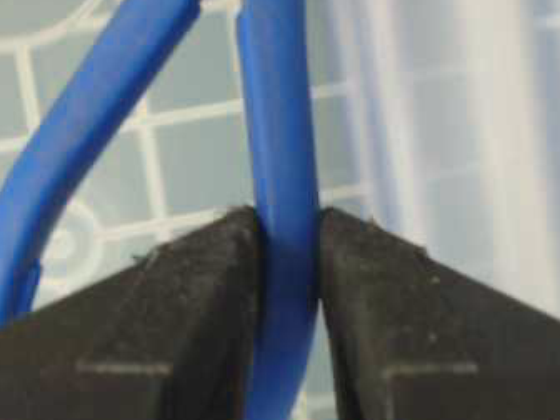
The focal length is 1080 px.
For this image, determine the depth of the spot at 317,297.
~14.6 centimeters
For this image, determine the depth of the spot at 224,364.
~11.8 centimeters
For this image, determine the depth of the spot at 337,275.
~12.8 centimeters
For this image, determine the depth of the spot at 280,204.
~13.9 centimeters
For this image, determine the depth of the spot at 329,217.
~14.3 centimeters
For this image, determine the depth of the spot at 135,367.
~9.0 centimeters
